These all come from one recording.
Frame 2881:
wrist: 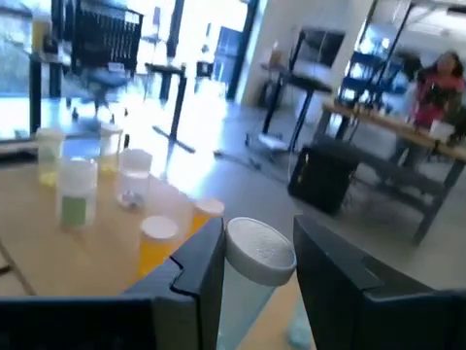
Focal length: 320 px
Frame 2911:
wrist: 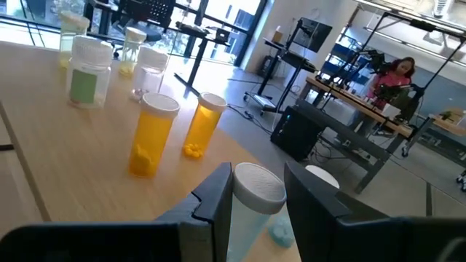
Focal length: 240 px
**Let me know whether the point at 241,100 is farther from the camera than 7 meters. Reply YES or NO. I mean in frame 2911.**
NO

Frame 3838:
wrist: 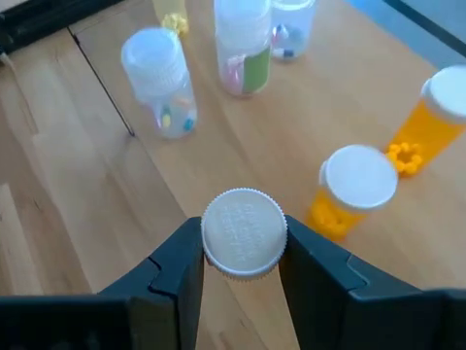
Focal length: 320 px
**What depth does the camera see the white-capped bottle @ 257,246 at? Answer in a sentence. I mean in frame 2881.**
In camera coordinates, the white-capped bottle @ 257,246 has a depth of 0.1 meters.

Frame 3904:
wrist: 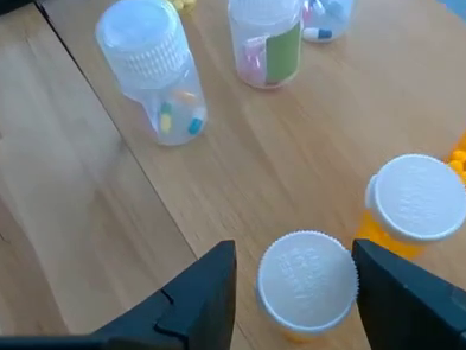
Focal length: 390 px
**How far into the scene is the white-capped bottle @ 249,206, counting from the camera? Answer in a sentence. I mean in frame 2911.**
The estimated depth of the white-capped bottle @ 249,206 from the camera is 0.1 meters.

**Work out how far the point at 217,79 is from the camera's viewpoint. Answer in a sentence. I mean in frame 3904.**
The photo places the point at 217,79 at a depth of 0.2 meters.

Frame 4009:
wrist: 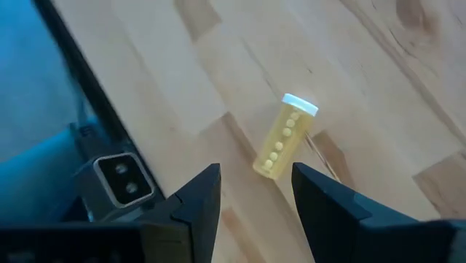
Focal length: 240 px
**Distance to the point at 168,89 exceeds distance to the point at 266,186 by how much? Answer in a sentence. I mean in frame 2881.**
With the point at 266,186 set to zero depth, the point at 168,89 sits at 1.3 meters.

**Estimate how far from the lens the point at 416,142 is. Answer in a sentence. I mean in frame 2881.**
Along the camera's viewing axis, the point at 416,142 is 2.5 meters out.

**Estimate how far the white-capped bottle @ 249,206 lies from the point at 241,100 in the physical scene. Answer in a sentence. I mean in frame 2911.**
distance from the point at 241,100 to the white-capped bottle @ 249,206 is roughly 3.6 meters

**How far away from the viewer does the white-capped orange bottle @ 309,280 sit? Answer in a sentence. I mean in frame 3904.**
The white-capped orange bottle @ 309,280 appears at a camera distance of 0.1 meters.

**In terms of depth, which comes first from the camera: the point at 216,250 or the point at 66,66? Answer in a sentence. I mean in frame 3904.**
Weighing the point at 216,250 against the point at 66,66 for camera distance, the nearer is the point at 216,250.

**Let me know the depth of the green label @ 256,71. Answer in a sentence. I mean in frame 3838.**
The camera sees the green label @ 256,71 at a depth of 0.2 meters.

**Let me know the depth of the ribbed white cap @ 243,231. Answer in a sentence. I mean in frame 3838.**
The depth of the ribbed white cap @ 243,231 is 0.1 meters.

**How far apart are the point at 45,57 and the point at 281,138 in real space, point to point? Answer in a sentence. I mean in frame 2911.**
From the point at 45,57 to the point at 281,138 it is 2.6 meters.

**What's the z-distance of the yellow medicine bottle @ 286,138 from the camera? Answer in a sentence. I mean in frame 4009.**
The photo places the yellow medicine bottle @ 286,138 at a depth of 0.2 meters.

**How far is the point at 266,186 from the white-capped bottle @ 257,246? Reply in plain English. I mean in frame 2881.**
Straight-line distance, the point at 266,186 to the white-capped bottle @ 257,246: 2.9 meters.

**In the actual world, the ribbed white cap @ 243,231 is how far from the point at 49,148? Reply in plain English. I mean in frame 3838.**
Straight-line distance, the ribbed white cap @ 243,231 to the point at 49,148: 0.4 meters.

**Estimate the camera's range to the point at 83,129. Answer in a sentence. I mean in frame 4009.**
The distance from the camera to the point at 83,129 is 0.2 meters.

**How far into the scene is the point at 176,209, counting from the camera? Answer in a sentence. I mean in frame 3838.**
Measured from the camera, the point at 176,209 is 0.3 meters away.

